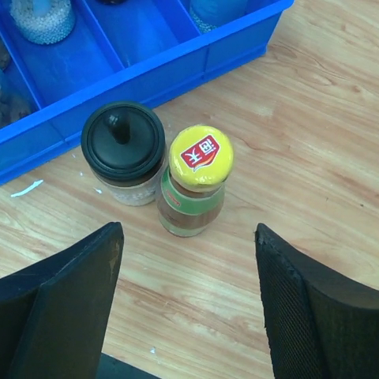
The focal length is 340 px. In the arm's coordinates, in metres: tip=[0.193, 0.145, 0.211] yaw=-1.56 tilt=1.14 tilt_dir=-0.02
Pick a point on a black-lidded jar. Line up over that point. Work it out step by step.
Black-lidded jar: pixel (124, 150)
Where the gripper would land: (179, 259)
Gap right in the image ≈ -0.043 m
Gap up in the image ≈ 0.069 m
Image right, in the arm's axes = (cos(yaw), sin(yaw)) = (cos(-1.56), sin(-1.56)) = (0.011, -1.000)
Image up, in the arm's axes = (-sin(yaw), cos(yaw)) = (1.000, 0.011)
Move = gap right × image right + gap up × image up = -0.043 × (0.011, -1.000) + 0.069 × (1.000, 0.011) = (0.069, 0.044) m
New position = tip + move = (0.193, 0.145) + (0.069, 0.044) = (0.262, 0.189) m
Distance to move = √(0.069² + 0.044²) = 0.082 m
Lined up before moving (within 0.02 m)? 0.082 ≥ 0.02, so no
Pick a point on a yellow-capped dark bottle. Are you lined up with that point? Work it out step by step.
Yellow-capped dark bottle: pixel (199, 170)
Where the gripper would land: (179, 259)
Gap right in the image ≈ 0.006 m
Gap up in the image ≈ 0.031 m
Image right, in the arm's axes = (cos(yaw), sin(yaw)) = (cos(-1.56), sin(-1.56)) = (0.011, -1.000)
Image up, in the arm's axes = (-sin(yaw), cos(yaw)) = (1.000, 0.011)
Move = gap right × image right + gap up × image up = 0.006 × (0.011, -1.000) + 0.031 × (1.000, 0.011) = (0.031, -0.006) m
New position = tip + move = (0.193, 0.145) + (0.031, -0.006) = (0.224, 0.139) m
Distance to move = √(0.031² + (-0.006)²) = 0.032 m
Lined up (within 0.02 m)? 0.032 ≥ 0.02, so no
